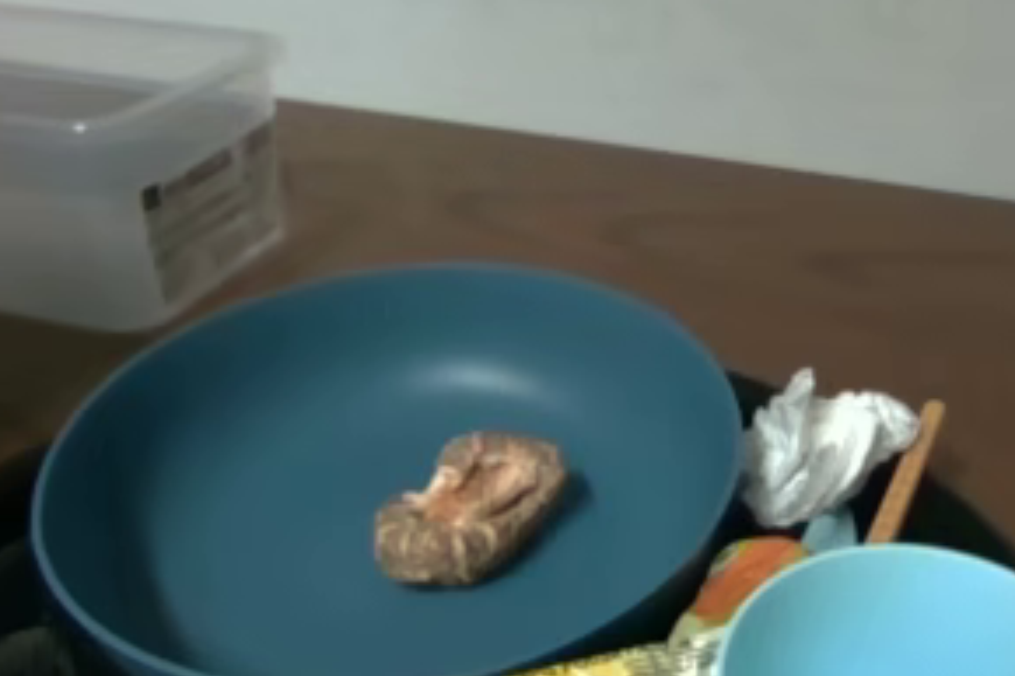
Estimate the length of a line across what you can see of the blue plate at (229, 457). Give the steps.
True size ≈ 19.5 cm
Opposite edges: (48, 574), (731, 392)
Size in the image = √((731 − 48)² + (574 − 392)²) = 707 px
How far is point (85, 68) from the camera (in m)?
0.554
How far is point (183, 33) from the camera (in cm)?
53.5
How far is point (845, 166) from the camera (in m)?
0.630
